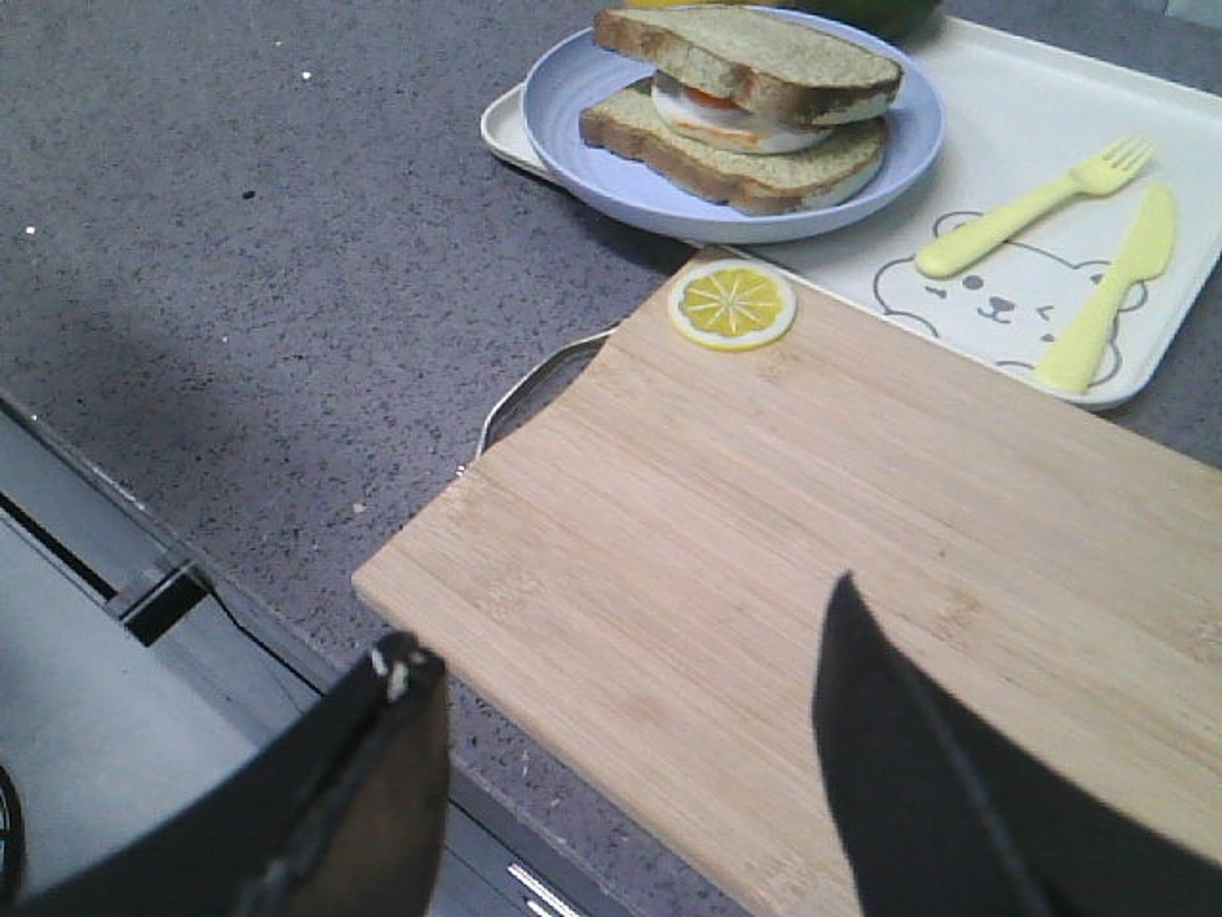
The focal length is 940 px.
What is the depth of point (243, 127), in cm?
57.7
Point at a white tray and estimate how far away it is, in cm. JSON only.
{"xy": [1033, 106], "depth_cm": 54.8}
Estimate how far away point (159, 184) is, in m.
0.544
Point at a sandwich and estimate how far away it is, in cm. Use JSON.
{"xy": [757, 113], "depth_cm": 45.4}
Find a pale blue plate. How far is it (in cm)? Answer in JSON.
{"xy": [575, 75], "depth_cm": 54.8}
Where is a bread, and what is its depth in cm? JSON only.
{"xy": [760, 186], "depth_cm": 46.2}
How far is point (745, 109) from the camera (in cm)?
47.8
